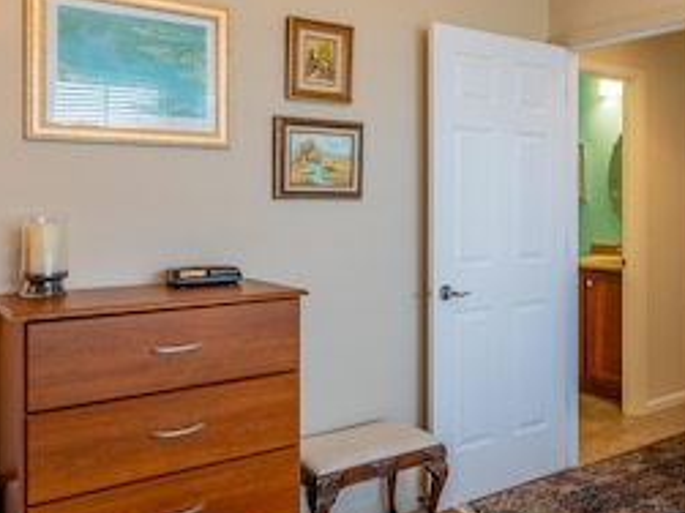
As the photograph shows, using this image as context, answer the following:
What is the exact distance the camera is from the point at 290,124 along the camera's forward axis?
3.02 meters

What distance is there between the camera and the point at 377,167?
324cm

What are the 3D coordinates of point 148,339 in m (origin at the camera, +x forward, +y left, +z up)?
(2.29, 0.49, -0.23)

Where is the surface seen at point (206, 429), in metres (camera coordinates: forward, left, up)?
(2.36, 0.36, -0.50)

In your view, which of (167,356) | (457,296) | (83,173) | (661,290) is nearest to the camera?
(167,356)

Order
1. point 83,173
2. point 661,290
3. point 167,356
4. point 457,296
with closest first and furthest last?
point 167,356 → point 83,173 → point 457,296 → point 661,290

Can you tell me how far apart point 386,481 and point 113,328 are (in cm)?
143

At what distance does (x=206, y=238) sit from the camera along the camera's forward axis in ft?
9.55

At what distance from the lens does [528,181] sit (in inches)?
135

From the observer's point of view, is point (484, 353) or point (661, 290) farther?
point (661, 290)

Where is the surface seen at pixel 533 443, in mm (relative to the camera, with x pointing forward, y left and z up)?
(3487, -899, -884)

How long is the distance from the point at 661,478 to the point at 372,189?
193 centimetres

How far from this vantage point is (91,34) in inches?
108

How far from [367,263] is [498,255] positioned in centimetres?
59

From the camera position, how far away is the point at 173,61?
2.84 m

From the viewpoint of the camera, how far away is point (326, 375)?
10.3 ft

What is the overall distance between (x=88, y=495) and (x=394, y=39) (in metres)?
2.04

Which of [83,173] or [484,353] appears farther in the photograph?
[484,353]

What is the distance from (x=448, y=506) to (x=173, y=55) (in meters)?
2.07

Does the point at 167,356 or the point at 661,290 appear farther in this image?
the point at 661,290

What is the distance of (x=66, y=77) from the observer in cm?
270

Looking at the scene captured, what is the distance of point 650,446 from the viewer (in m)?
3.89

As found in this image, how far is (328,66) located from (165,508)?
1.69 meters
